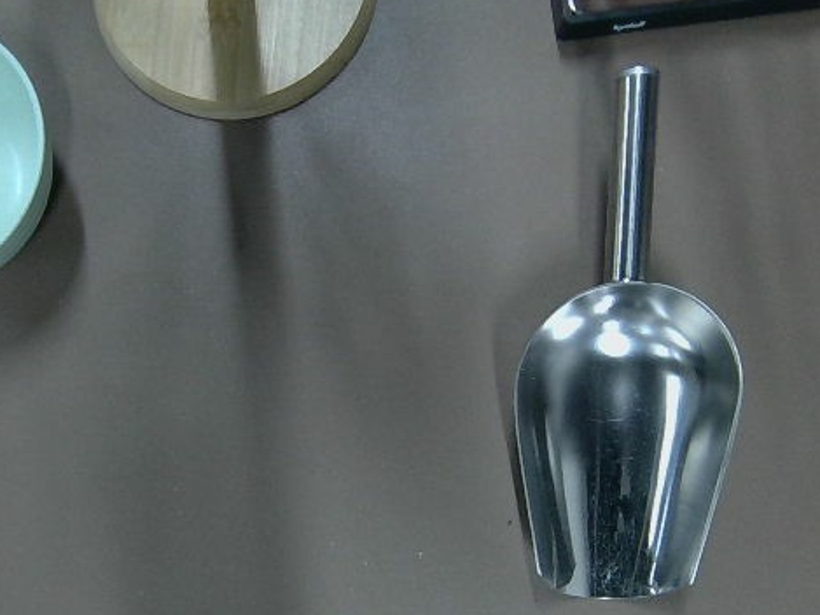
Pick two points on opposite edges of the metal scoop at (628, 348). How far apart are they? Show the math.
True size ≈ 23.3 cm
Opposite edges: (628, 69), (628, 596)
Size in pixels = 596 - 69 = 527 px
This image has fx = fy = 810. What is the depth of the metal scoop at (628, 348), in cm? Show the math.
Depth = focal length · true size / size in pixels = 810 · 23.3 / 527 = 35.8 cm
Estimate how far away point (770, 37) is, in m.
0.398
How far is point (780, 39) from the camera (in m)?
0.398
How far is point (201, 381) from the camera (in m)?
0.408
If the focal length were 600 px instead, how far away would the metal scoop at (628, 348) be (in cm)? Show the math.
Depth = focal length · true size / size in pixels = 600 · 23.3 / 527 = 26.5 cm
